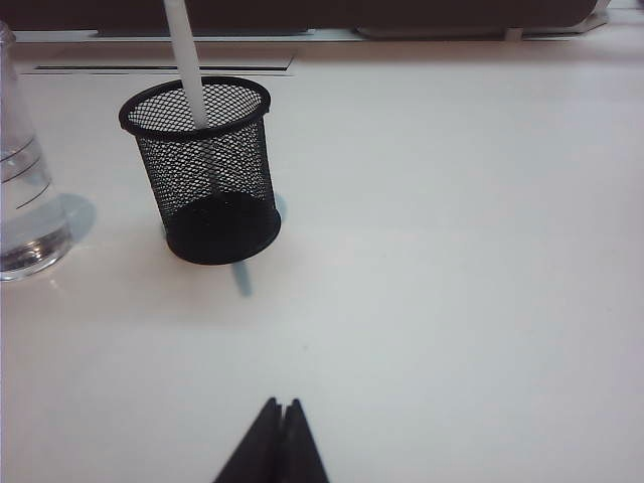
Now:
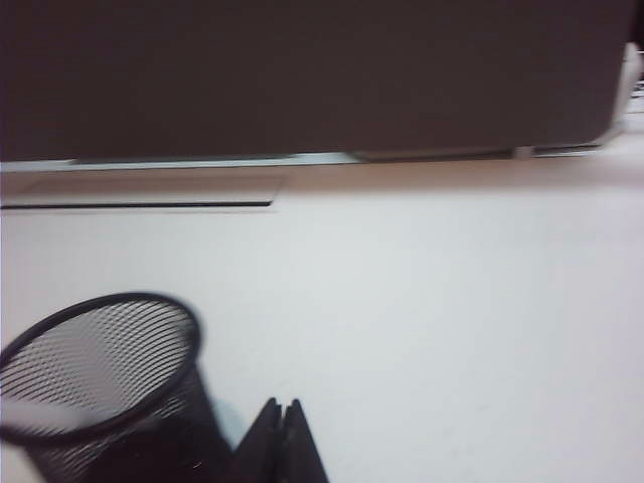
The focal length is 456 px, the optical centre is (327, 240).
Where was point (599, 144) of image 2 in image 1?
[582, 31]
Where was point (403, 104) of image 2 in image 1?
out of view
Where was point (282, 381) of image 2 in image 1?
[305, 176]
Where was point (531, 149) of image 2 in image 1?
[520, 32]
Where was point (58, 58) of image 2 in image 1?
out of view
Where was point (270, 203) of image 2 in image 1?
[285, 69]
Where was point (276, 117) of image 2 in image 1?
out of view
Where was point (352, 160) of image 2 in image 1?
[358, 38]
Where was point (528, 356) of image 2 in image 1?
[494, 164]
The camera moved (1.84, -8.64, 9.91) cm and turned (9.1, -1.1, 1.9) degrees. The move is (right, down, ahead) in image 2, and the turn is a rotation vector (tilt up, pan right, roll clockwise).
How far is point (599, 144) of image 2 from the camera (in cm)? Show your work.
Match in image 1: (582, 31)
Lens distortion: small
With the camera's turn undone = (582, 31) rotated by (-9.1, 1.1, -1.9) degrees = (573, 104)
Parallax in y = 104 - 144 = -40 px
Pixels from centre = 104 - 240 = -136 px
Depth = (focal length * move down - pixels from centre * move ahead) / parallax = (456 * (-8.64) - (-136) * 9.91) / (-40) = (-3939.84 - (-1347.76)) / (-40) = -2592.08 / (-40) = 64.8 cm
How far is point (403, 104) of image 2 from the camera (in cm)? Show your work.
Match in image 1: out of view, so can't triangulate
Depth: about 60.8 cm
